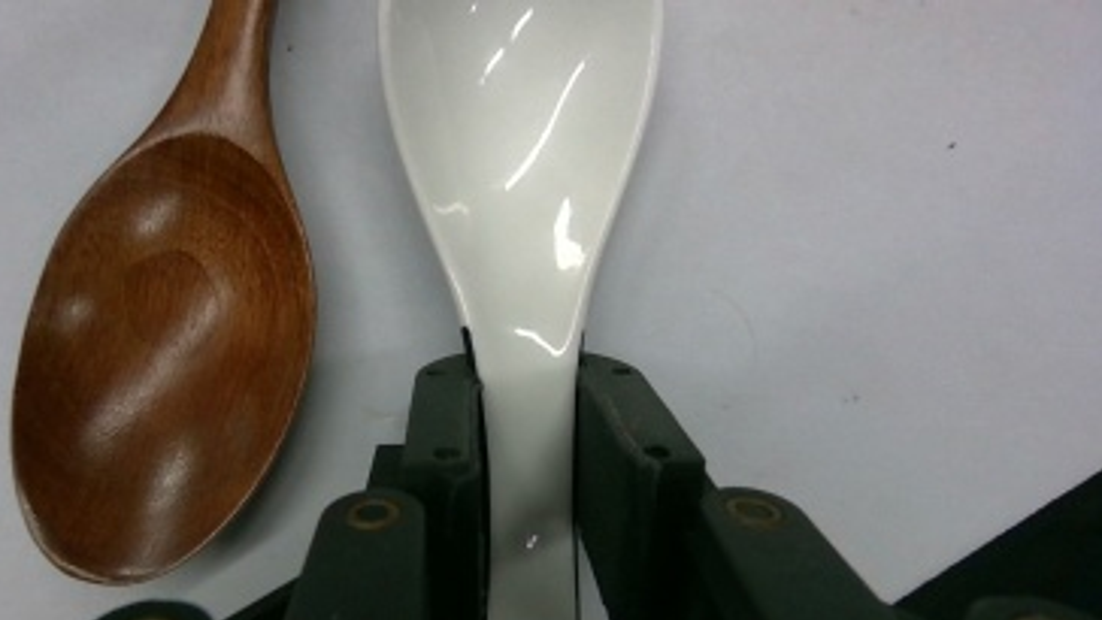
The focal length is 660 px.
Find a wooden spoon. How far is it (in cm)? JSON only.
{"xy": [168, 349], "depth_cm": 10.0}
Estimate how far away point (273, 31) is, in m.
0.11
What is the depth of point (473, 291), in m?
0.09
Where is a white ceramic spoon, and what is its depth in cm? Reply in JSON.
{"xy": [525, 195], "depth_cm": 8.8}
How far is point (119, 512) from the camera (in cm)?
9.4
